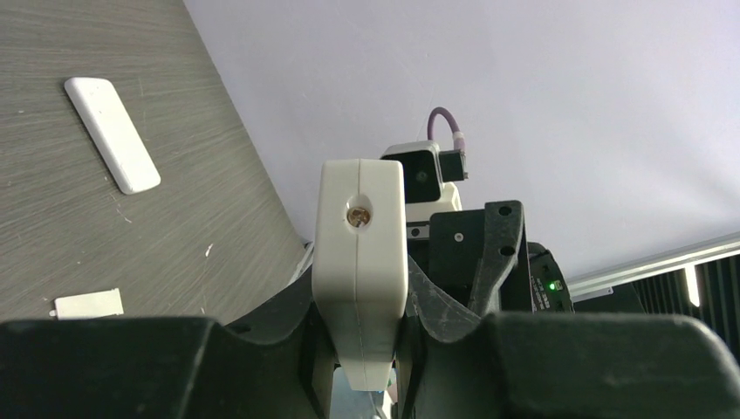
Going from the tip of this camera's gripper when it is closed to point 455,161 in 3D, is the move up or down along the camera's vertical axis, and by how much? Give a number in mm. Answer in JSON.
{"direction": "up", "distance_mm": 54}

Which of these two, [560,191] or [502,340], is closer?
[502,340]

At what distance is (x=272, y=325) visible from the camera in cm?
7.4

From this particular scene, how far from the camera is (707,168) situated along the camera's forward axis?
74.0cm

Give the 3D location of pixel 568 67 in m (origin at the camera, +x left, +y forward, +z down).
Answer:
(-0.370, 0.697, -0.266)

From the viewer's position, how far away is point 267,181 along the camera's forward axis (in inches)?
30.45

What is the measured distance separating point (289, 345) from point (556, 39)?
31.00 inches

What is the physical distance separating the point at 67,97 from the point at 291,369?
0.480 m

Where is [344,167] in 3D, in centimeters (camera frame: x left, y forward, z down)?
(0.6, 8.8, -1.0)

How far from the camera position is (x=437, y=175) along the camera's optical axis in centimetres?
27.5

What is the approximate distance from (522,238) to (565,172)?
633 mm

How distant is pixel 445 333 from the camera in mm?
68

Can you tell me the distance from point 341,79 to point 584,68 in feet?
1.495

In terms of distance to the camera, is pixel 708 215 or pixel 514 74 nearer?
pixel 514 74

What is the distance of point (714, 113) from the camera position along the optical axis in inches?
27.66

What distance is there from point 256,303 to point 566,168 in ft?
2.128

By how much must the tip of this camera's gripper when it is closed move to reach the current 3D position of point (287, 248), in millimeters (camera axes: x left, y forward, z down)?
(164, 616, 59)

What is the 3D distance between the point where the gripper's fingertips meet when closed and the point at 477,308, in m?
0.059

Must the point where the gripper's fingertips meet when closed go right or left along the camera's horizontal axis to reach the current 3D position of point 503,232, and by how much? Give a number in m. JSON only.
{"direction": "right", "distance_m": 0.080}

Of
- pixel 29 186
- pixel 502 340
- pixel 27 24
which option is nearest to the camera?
pixel 502 340

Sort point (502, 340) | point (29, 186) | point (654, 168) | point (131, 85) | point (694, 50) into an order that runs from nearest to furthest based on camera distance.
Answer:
point (502, 340)
point (29, 186)
point (131, 85)
point (694, 50)
point (654, 168)

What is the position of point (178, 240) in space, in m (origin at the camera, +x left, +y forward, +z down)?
(0.247, 0.484, 0.039)

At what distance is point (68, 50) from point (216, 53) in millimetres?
336

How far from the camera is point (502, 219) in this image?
8.91 inches

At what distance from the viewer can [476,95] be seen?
729mm

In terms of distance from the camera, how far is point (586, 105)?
2.356 feet

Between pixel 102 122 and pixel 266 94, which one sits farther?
pixel 266 94
